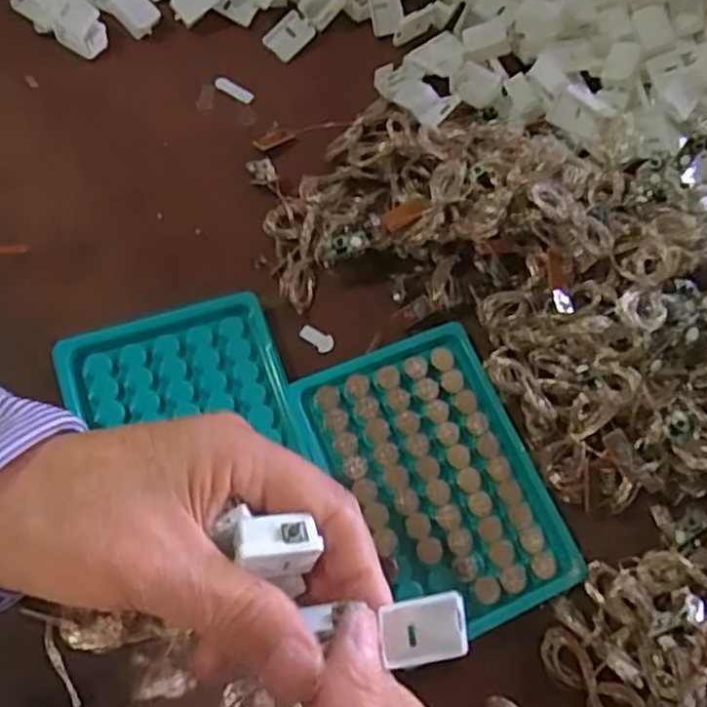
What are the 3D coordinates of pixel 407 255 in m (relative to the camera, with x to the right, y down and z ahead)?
(0.028, -0.051, 0.355)

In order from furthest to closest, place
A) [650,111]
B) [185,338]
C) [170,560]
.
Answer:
[650,111], [185,338], [170,560]

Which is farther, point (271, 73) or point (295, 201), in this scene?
point (271, 73)

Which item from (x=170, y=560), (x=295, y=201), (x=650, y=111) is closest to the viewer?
(x=170, y=560)

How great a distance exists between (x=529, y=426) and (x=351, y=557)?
0.429 feet

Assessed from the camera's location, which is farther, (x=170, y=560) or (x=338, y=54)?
(x=338, y=54)

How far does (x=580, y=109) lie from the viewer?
0.391 meters

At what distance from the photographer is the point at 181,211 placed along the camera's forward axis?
369 mm

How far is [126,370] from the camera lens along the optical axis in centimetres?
32.1

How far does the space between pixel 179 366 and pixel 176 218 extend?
0.290 ft

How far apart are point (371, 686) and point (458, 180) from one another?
0.247 m

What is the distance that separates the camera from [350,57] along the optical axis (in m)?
0.414

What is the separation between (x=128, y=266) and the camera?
0.361 m

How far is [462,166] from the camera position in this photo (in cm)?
34.8

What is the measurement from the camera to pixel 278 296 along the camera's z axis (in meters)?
0.353

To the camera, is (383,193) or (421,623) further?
(383,193)

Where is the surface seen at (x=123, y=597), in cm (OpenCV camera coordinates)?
(-6.8, 7.2, 20.8)

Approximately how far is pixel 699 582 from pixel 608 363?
10.4 cm

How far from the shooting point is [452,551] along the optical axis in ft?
1.020

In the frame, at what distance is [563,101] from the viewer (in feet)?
1.275

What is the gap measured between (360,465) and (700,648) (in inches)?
6.41

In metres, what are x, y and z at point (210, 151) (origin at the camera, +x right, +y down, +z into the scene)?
(-0.079, -0.112, 0.380)

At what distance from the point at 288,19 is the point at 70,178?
161 mm
